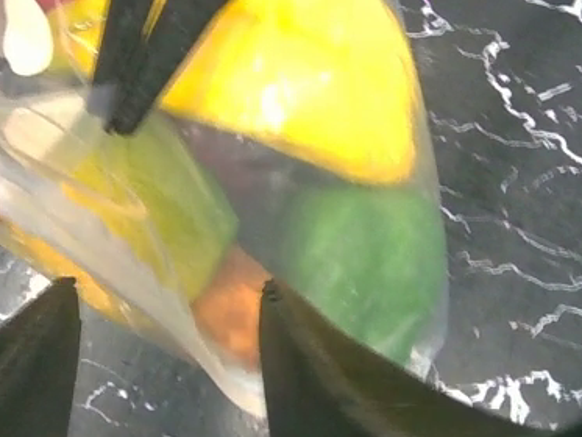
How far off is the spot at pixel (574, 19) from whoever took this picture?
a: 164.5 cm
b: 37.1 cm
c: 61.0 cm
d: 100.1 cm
b
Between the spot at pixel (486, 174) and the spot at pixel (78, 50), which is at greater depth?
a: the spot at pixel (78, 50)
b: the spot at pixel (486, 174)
b
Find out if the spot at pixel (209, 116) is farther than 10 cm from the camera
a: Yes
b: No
a
